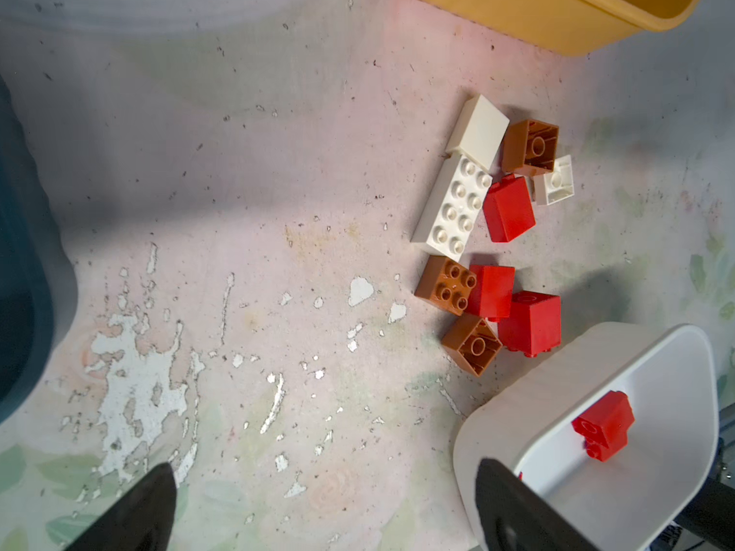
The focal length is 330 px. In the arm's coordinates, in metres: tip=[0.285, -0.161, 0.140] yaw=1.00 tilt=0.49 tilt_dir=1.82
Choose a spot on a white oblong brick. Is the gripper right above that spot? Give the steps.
White oblong brick: at (450, 211)
Going straight down, the gripper lands at: (260, 341)
Offset right in the image ≈ 0.130 m
Offset up in the image ≈ 0.080 m
Image right, in the arm's axes = (cos(yaw), sin(yaw)) = (cos(1.00), sin(1.00)) = (0.540, 0.841)
Image up, in the arm's axes = (-sin(yaw), cos(yaw)) = (-0.841, 0.540)
Move = offset right · image right + offset up · image up = 0.130 · (0.540, 0.841) + 0.080 · (-0.841, 0.540) = (0.003, 0.153) m
New position = tip + move = (0.285, -0.161) + (0.003, 0.153) = (0.288, -0.008) m
Distance to move = √(0.003² + 0.153²) = 0.153 m
Lined up (within 0.02 m)? 0.153 ≥ 0.02, so no
